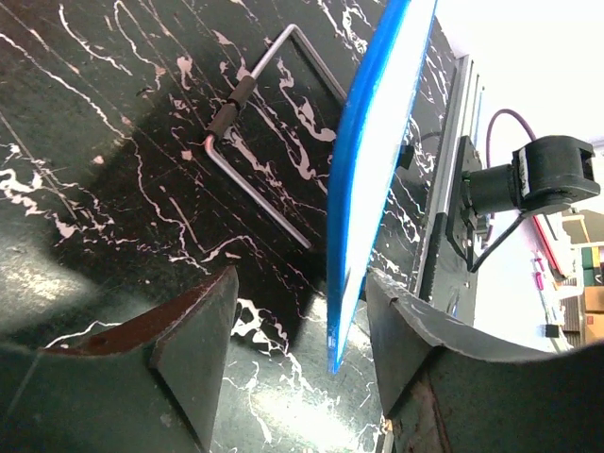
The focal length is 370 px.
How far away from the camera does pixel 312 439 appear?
25.0 centimetres

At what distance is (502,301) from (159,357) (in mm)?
635

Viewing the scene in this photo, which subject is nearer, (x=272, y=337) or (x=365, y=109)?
(x=365, y=109)

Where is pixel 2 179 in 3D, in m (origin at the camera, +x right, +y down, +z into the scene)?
(-0.122, -0.020, 0.147)

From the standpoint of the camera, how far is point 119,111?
18.6cm

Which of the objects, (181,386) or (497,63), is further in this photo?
(497,63)

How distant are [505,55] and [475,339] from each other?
74.4 centimetres

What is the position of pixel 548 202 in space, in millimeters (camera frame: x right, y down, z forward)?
(287, -32, 425)

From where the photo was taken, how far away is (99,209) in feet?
0.566

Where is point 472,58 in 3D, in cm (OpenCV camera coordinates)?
(31.4, -32.0, 67.8)

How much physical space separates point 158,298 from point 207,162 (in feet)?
0.277

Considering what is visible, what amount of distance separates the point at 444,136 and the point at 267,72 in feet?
1.197

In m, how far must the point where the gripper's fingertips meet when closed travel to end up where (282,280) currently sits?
0.104

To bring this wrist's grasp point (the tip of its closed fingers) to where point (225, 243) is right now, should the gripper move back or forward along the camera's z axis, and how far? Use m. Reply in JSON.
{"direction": "forward", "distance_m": 0.072}

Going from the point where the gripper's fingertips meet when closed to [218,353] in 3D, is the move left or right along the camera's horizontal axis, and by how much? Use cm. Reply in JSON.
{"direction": "left", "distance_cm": 2.6}

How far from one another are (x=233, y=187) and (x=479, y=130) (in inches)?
22.19

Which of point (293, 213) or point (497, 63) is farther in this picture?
point (497, 63)

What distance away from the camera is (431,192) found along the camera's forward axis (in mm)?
462

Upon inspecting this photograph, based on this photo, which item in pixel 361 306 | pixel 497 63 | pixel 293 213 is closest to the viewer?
pixel 293 213

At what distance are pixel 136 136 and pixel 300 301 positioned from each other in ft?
0.487

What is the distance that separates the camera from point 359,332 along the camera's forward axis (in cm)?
30.5

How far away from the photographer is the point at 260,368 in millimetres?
227

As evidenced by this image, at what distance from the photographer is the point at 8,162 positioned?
150 millimetres

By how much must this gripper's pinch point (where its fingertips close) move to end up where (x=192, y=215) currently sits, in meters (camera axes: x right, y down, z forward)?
(-0.061, -0.027, 0.059)

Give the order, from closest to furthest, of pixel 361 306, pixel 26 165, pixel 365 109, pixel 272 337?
pixel 365 109, pixel 26 165, pixel 272 337, pixel 361 306

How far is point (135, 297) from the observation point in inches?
7.02

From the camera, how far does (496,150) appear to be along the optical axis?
2.314ft
